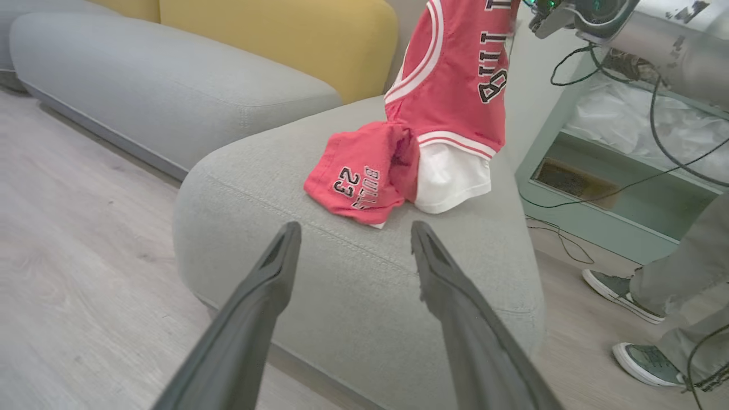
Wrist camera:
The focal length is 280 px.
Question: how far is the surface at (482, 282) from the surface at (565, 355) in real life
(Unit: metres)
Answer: Around 0.613 m, point to point.

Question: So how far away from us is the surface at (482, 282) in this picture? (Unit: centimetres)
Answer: I'd say 32.5 cm.

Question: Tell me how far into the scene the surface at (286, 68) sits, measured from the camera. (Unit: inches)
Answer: That's 39.5 in.

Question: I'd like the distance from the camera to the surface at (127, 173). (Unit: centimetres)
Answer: It's 83.6 cm away.

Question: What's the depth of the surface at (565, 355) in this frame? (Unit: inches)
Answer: I'd estimate 27.2 in.

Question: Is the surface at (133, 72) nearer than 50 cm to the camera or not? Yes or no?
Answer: no

